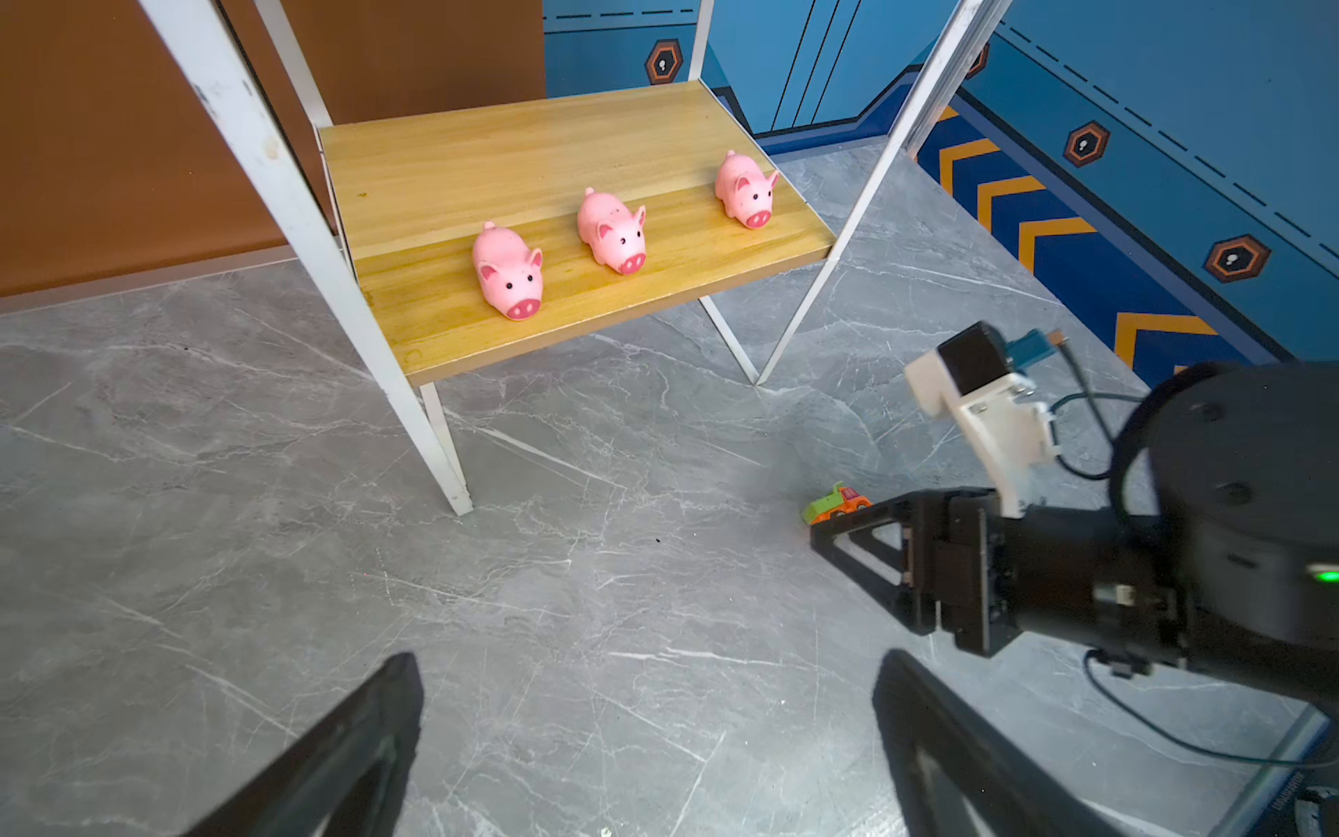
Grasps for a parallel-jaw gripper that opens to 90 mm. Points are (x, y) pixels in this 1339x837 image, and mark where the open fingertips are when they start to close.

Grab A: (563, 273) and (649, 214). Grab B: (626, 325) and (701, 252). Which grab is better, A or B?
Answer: A

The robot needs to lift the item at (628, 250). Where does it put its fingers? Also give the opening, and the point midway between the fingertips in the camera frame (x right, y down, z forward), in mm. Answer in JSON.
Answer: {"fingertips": [[567, 202], [653, 286]], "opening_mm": 80, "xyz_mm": [-26, -92, 276]}

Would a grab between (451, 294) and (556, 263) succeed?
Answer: Yes

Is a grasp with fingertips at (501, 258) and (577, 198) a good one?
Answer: No

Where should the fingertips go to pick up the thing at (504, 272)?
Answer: [[459, 301], [550, 264]]

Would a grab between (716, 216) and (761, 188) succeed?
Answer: Yes

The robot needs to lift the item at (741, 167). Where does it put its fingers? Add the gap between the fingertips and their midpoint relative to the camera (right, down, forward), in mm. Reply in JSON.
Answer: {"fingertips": [[716, 224], [774, 193]], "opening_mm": 58, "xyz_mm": [62, -126, 311]}

